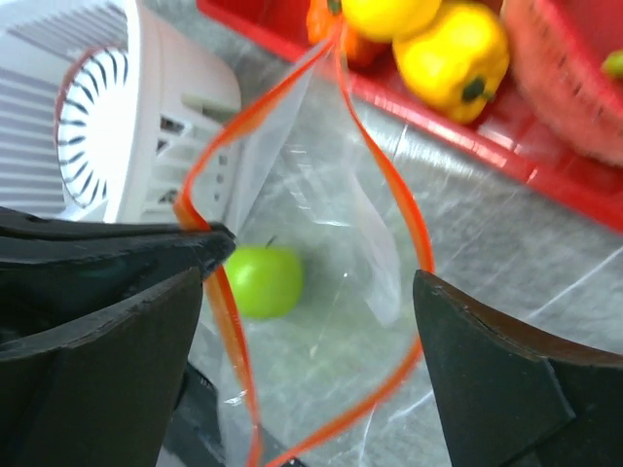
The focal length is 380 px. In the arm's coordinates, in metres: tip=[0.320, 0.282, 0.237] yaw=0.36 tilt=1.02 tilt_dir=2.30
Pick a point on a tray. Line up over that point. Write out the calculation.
Tray: at (507, 138)
Where the gripper would land: (444, 262)
Offset right in the picture ~ 0.054 m
Offset up in the picture ~ 0.100 m
Picture right, in the arm's axes = (cos(yaw), sin(yaw)) = (cos(0.36), sin(0.36)) = (0.936, 0.352)
Picture up, in the arm's axes = (-sin(yaw), cos(yaw)) = (-0.352, 0.936)
Move = offset right * picture right + offset up * picture up = 0.054 * (0.936, 0.352) + 0.100 * (-0.352, 0.936) = (0.015, 0.113) m
Goal = tip + move = (0.320, 0.282) + (0.015, 0.113) = (0.335, 0.395) m
Length of the move = sqrt(0.015**2 + 0.113**2) = 0.114 m
Lined up already (within 0.02 m)? 0.114 >= 0.02, so no
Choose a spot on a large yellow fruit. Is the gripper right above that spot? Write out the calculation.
Large yellow fruit: at (382, 19)
Where the gripper would land: (444, 262)
Offset right in the picture ~ -0.015 m
Offset up in the picture ~ 0.171 m
Picture right, in the arm's axes = (cos(yaw), sin(yaw)) = (cos(0.36), sin(0.36)) = (0.936, 0.352)
Picture up, in the arm's axes = (-sin(yaw), cos(yaw)) = (-0.352, 0.936)
Move = offset right * picture right + offset up * picture up = -0.015 * (0.936, 0.352) + 0.171 * (-0.352, 0.936) = (-0.074, 0.155) m
Goal = tip + move = (0.320, 0.282) + (-0.074, 0.155) = (0.246, 0.437) m
Length of the move = sqrt((-0.074)**2 + 0.155**2) = 0.172 m
Lined up (within 0.02 m)? 0.172 >= 0.02, so no
